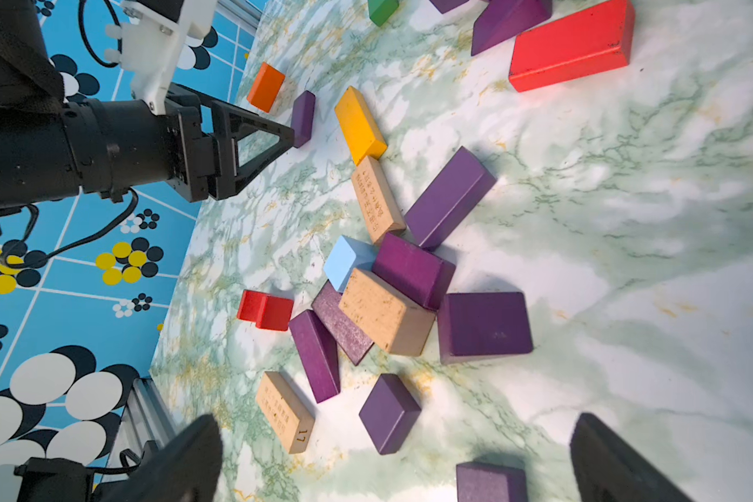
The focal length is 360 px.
Could the gripper sweep through the whole right half of the photo and hit the red block near [583, 44]?
A. no
B. yes
B
To bring the red block near [583, 44] within the gripper's grasp, should the gripper travel toward the camera image's right side?
A. no
B. yes
B
Sweeping upward from the bottom border of the picture, would the tan block near [378, 308] be reached before the red block near [583, 44]?
A. no
B. yes
B
